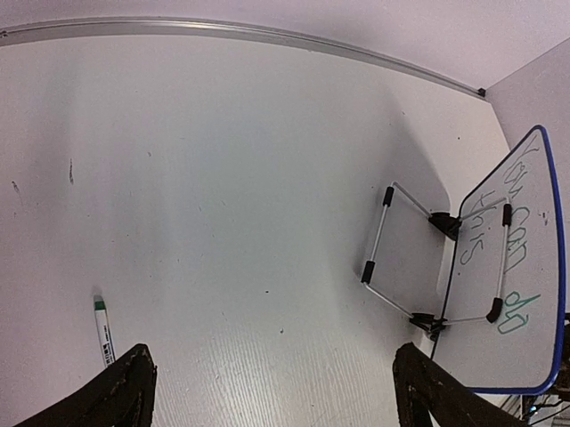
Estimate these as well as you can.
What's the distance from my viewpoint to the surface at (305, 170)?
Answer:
Looks like 36 centimeters.
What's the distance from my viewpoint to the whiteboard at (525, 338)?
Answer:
Looks like 19 centimeters.
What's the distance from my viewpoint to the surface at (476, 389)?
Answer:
Looks like 22 centimeters.
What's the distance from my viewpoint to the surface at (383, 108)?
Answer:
Looks like 46 centimeters.
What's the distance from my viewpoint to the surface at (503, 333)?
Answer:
Looks like 22 centimeters.
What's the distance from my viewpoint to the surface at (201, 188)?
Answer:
Looks like 30 centimeters.
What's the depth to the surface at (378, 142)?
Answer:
Depth: 42 centimeters.
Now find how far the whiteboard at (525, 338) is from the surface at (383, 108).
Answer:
That's roughly 39 centimeters.
